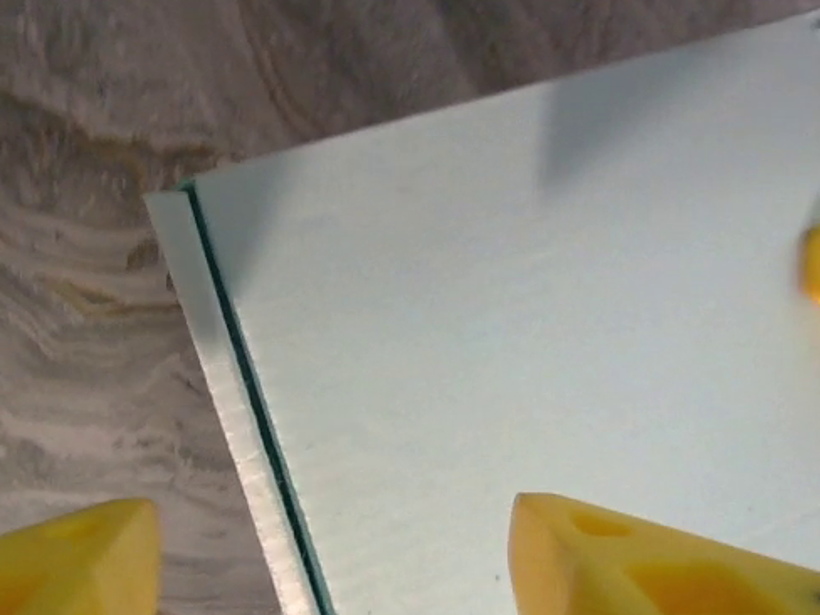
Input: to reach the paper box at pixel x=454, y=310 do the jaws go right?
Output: yes
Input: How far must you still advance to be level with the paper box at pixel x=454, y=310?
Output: Still 39 millimetres.
